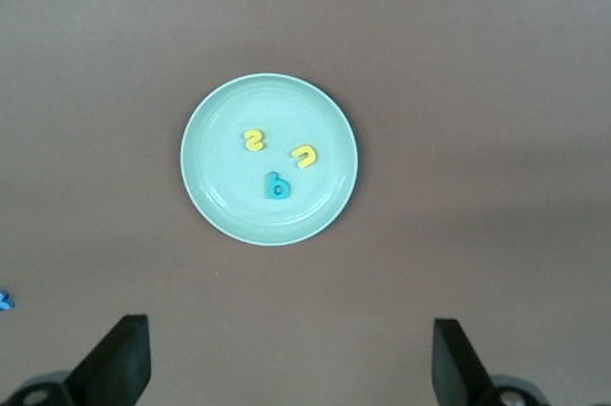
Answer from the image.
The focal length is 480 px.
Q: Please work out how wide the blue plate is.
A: Approx. 19.8 cm
